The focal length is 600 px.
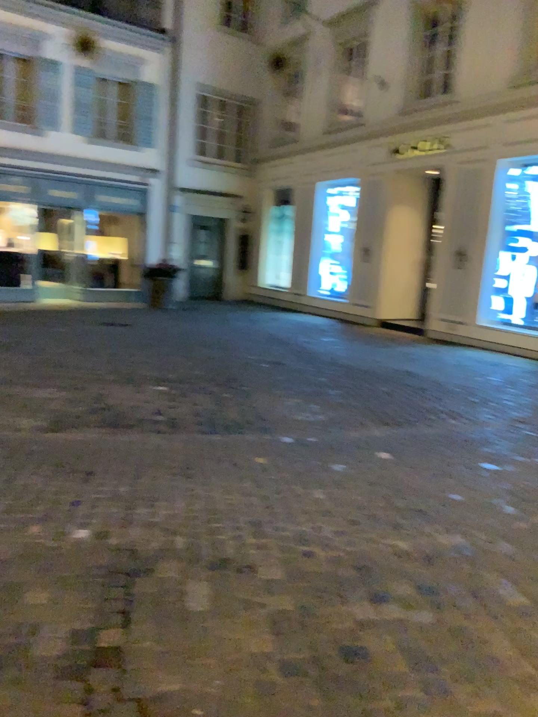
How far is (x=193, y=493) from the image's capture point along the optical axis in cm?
327

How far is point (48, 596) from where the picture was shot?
2244 mm

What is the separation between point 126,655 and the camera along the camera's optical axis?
1970 millimetres

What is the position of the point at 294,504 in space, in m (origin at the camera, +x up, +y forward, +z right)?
(-0.82, 3.20, 0.14)

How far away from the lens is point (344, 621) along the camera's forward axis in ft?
7.21

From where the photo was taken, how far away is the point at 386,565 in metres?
2.59

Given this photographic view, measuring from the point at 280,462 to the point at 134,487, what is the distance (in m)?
0.99

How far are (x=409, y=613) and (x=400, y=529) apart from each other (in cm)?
72

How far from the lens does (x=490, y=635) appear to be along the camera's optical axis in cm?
215

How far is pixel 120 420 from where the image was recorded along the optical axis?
4.58m

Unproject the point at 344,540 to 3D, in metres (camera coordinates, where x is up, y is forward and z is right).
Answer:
(-0.90, 2.81, 0.36)

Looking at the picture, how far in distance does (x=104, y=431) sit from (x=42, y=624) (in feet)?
7.44

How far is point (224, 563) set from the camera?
2543 millimetres

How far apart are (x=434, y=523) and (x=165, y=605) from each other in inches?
57.9

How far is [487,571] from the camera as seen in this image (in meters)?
2.59

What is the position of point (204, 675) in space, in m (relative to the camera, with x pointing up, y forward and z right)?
(-1.04, 1.90, -0.20)

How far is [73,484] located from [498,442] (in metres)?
2.99
